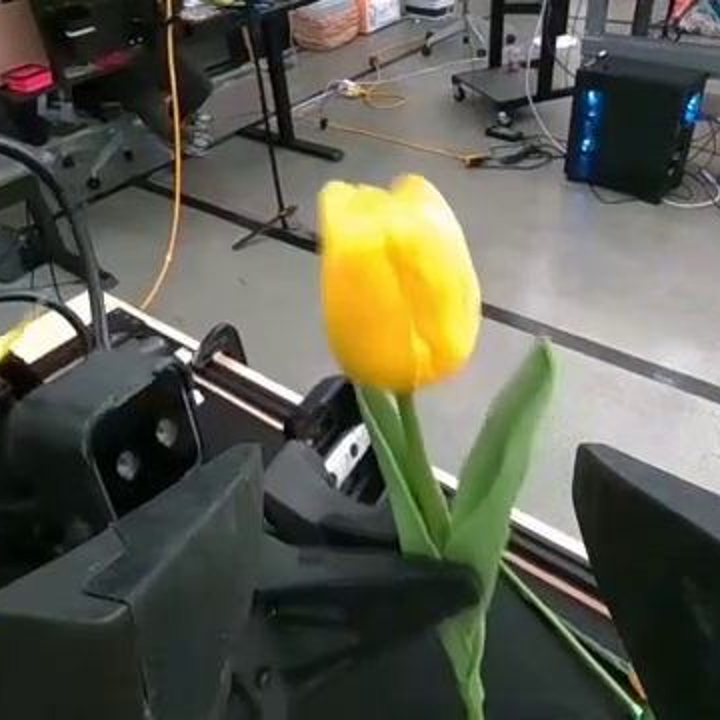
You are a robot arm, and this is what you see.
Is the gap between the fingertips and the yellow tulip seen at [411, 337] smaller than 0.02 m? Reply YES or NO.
NO
